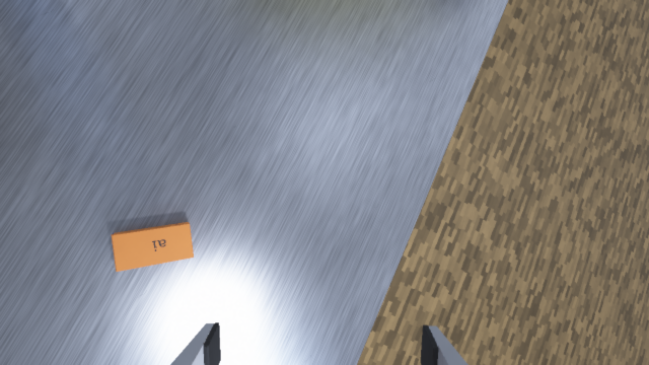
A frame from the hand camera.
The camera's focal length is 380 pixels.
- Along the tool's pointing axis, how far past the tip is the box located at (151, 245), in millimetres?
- 244 mm
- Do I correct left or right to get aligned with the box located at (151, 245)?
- Left
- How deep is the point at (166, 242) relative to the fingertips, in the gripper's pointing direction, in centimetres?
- 25.0 cm
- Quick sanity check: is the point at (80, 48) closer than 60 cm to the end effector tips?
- Yep
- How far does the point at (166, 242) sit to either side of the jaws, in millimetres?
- Left by 163 mm
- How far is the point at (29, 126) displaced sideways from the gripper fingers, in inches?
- Left by 11.3 in
